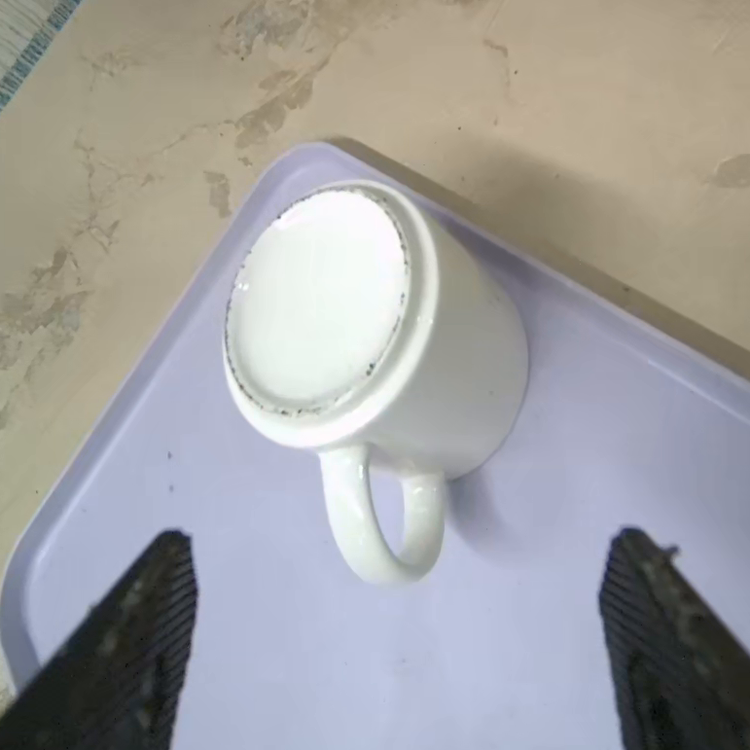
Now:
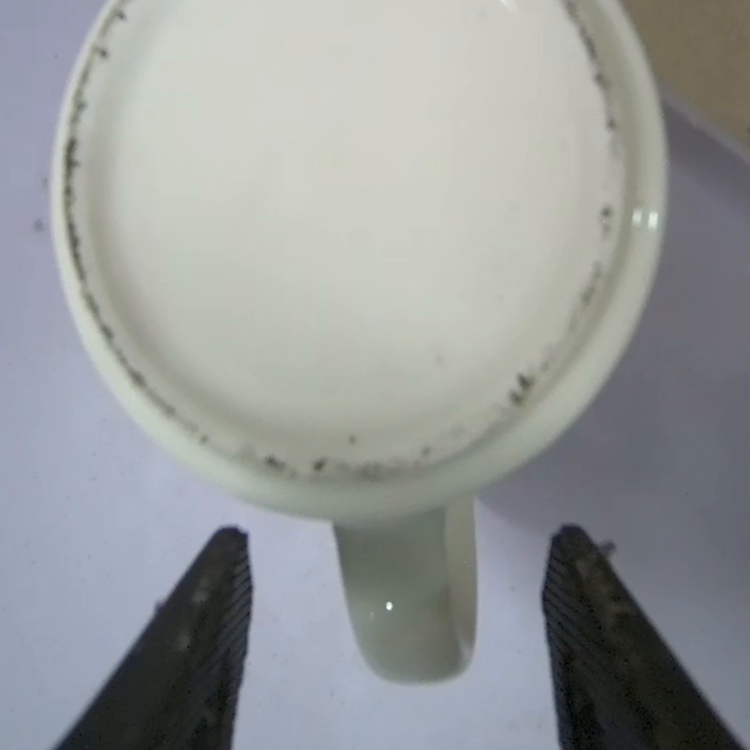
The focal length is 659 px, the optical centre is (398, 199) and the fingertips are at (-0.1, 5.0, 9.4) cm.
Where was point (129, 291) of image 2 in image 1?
[246, 360]
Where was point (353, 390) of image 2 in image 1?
[316, 383]
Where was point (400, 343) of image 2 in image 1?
[332, 361]
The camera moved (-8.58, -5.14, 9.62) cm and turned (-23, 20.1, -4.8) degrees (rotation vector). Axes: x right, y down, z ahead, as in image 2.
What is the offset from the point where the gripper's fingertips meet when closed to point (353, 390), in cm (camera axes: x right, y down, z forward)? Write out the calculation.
Match in image 1: (316, 383)
Lens distortion: small
Corrected for the turn = (316, 383) rotated by (23, -20.1, 4.8) degrees = (57, 98)
Disparity in x = 57 - 353 = -296 px
Pixels from centre = 57 - 398 = -341 px
Depth = (focal length * move right - pixels from centre * move ahead) / disparity = (659 * (-8.58) - (-341) * 9.62) / (-296) = (-5654.22 - (-3280.42)) / (-296) = -2373.8 / (-296) = 8.0 cm
Right of the camera = (x - centre x) * depth / focal length = (353 - 398) * 8.0 / 659 = -0.5 cm
Down from the camera = (y - centre y) * depth / focal length = (390 - 199) * 8.0 / 659 = 2.3 cm
Offset = (right, down, depth) - fingertips = (-0.5, 2.3, 8.0) - (-0.1, 5.0, 9.4) = (-0.4, -2.7, -1.4) cm
Between the fingers? no
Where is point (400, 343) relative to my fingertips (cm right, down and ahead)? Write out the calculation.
Match in image 1: (332, 361)
Lens distortion: small
Corrected for the turn = (332, 361) rotated by (23, -20.1, 4.8) degrees = (76, 75)
Disparity in x = 76 - 400 = -324 px
Pixels from centre = 76 - 398 = -322 px
Depth = (focal length * move right - pixels from centre * move ahead) / disparity = (659 * (-8.58) - (-322) * 9.62) / (-324) = (-5654.22 - (-3097.64)) / (-324) = -2556.58 / (-324) = 7.9 cm
Right of the camera = (x - centre x) * depth / focal length = (400 - 398) * 7.9 / 659 = 0.0 cm
Down from the camera = (y - centre y) * depth / focal length = (343 - 199) * 7.9 / 659 = 1.7 cm
Offset = (right, down, depth) - fingertips = (0.0, 1.7, 7.9) - (-0.1, 5.0, 9.4) = (0.1, -3.3, -1.5) cm
Between the fingers? no
